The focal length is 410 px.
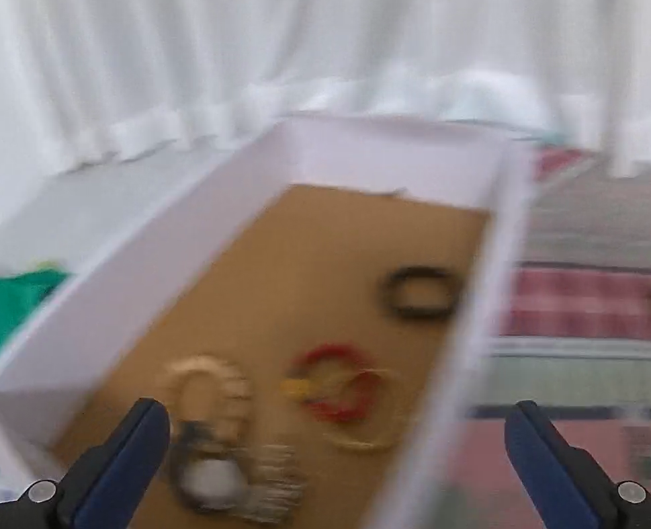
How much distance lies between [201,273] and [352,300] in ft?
0.562

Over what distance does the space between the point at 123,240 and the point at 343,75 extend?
41.6 centimetres

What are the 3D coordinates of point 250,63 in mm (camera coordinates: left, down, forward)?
(123, -328, 614)

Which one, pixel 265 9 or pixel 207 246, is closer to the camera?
pixel 207 246

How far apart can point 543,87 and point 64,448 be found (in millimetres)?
745

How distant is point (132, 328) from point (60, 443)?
5.19 inches

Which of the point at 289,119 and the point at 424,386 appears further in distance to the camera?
the point at 289,119

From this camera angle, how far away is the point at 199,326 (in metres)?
0.376

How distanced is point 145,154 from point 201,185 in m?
0.460

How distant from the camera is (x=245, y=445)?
0.906 feet

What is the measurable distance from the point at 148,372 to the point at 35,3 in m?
0.789

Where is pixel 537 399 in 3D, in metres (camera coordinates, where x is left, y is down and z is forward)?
(-0.156, 0.098, 0.265)

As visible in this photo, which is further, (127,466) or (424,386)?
(424,386)

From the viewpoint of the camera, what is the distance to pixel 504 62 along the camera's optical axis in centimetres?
54.0

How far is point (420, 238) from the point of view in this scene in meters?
0.427

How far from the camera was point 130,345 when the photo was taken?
36.0 cm

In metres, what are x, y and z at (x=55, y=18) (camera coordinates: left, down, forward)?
(0.530, -0.491, 0.578)

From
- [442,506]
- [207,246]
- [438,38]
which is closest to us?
[442,506]

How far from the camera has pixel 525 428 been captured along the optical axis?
90 mm

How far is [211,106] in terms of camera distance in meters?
0.649

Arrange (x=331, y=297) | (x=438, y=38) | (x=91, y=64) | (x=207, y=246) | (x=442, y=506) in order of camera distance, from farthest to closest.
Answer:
(x=91, y=64) > (x=438, y=38) > (x=207, y=246) > (x=331, y=297) > (x=442, y=506)

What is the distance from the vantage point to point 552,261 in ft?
1.222

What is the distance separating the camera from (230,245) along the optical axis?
0.466 metres
